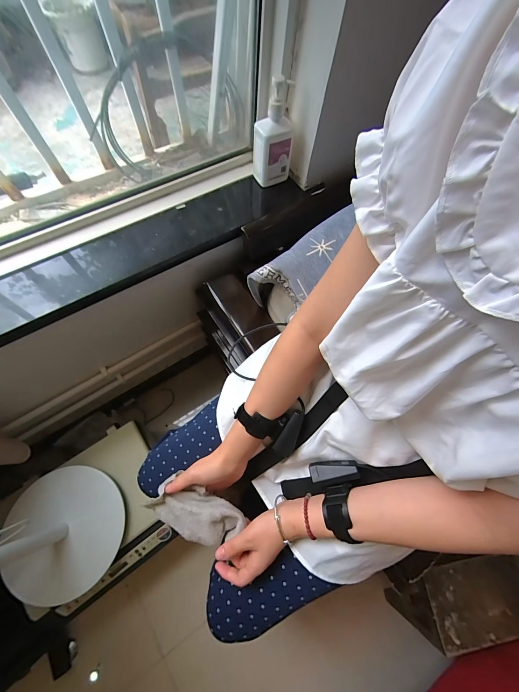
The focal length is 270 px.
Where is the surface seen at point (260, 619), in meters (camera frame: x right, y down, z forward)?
(0.001, 0.423, 0.412)

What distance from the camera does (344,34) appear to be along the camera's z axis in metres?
0.43

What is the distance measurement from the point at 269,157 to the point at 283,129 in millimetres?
58

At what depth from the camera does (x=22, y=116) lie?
0.55 m

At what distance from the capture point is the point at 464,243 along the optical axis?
0.17 m

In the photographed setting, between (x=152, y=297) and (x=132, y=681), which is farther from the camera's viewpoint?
(x=132, y=681)

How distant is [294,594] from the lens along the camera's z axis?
39.7 centimetres

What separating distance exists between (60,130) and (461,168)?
2331mm

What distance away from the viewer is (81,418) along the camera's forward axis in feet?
3.24

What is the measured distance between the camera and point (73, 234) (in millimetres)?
591

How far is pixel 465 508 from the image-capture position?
283 millimetres

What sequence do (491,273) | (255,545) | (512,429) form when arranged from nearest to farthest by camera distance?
(491,273) → (512,429) → (255,545)

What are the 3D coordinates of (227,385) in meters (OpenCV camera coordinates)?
(-0.060, 0.075, 0.503)

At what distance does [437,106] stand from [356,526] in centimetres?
41.7

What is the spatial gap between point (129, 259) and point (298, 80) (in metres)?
0.49

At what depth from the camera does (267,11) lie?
44.4 cm

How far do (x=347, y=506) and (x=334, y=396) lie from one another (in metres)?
0.15

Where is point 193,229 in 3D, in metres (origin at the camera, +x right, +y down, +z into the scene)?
(-0.152, -0.270, 0.619)

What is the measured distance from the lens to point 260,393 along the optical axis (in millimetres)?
390

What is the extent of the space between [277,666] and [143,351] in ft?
3.61

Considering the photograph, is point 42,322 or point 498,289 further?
point 42,322

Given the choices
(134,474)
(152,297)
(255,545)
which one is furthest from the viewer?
(134,474)

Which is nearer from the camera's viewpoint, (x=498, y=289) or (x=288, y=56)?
(x=498, y=289)
